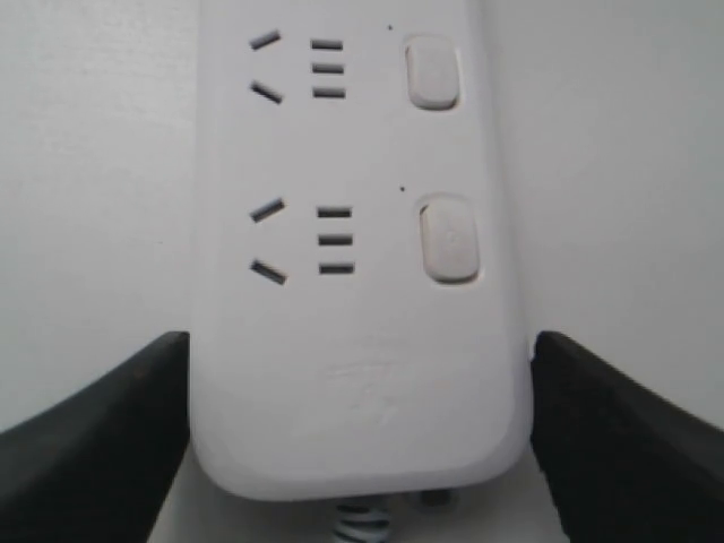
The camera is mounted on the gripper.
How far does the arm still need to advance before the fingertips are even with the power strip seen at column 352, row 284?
0.007 m along the approach axis.
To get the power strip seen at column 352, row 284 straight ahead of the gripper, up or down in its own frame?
Shift up.
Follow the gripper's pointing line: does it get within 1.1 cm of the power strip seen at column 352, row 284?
no
